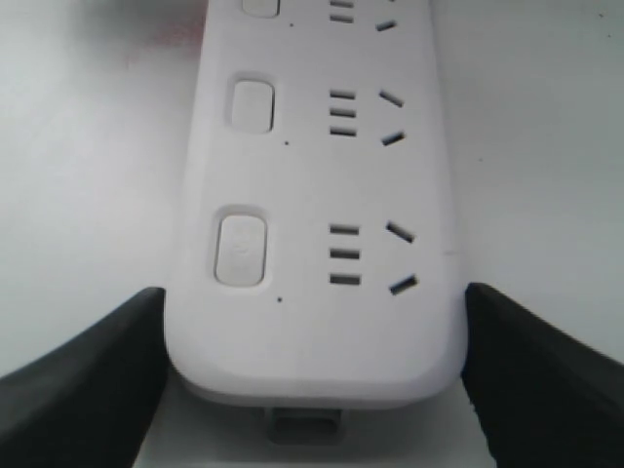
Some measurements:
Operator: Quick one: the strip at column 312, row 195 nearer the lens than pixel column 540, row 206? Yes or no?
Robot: Yes.
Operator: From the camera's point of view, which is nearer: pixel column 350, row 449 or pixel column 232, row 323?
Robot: Pixel column 232, row 323.
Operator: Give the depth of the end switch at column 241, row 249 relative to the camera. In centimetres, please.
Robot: 10.5 cm.
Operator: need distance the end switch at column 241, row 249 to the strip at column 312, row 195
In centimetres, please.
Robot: 2.1 cm.
